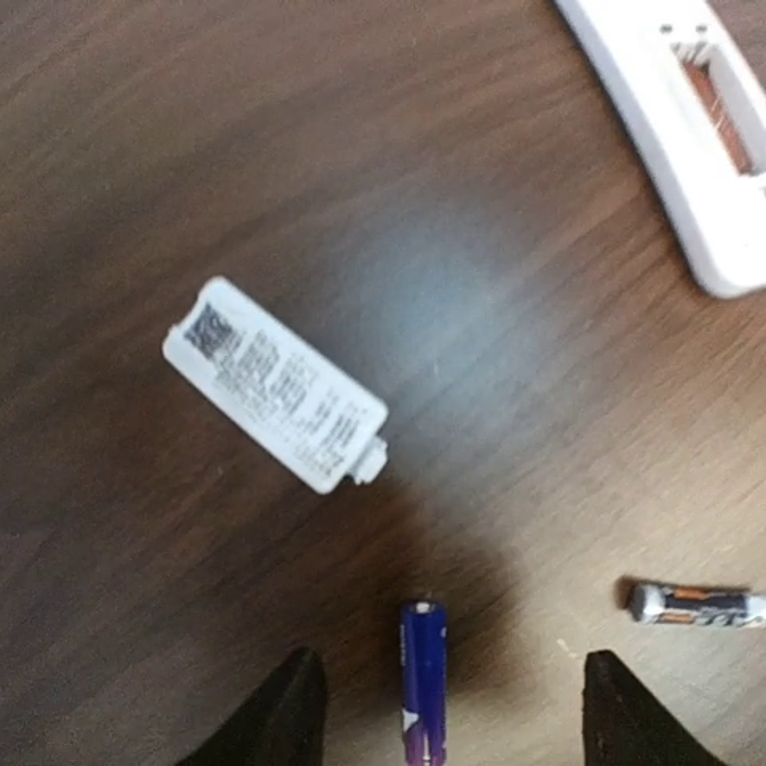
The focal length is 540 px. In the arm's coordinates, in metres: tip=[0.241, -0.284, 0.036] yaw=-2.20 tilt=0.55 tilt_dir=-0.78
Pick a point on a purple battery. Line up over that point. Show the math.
Purple battery: pixel (425, 618)
Going straight down, the gripper lands at: (444, 643)
Offset right in the image: about -0.004 m
Offset up in the image: about 0.006 m
Image right, in the arm's axes = (cos(yaw), sin(yaw)) = (cos(-2.20), sin(-2.20)) = (-0.589, -0.808)
Image up, in the arm's axes = (-sin(yaw), cos(yaw)) = (0.808, -0.589)
Move = offset right * image right + offset up * image up = -0.004 * (-0.589, -0.808) + 0.006 * (0.808, -0.589) = (0.007, 0.000) m
Goal = tip + move = (0.241, -0.284) + (0.007, 0.000) = (0.248, -0.284) m
Distance to move = sqrt(0.007^2 + 0.000^2) = 0.007 m
Lined up already (within 0.02 m)? 0.007 < 0.02, so yes
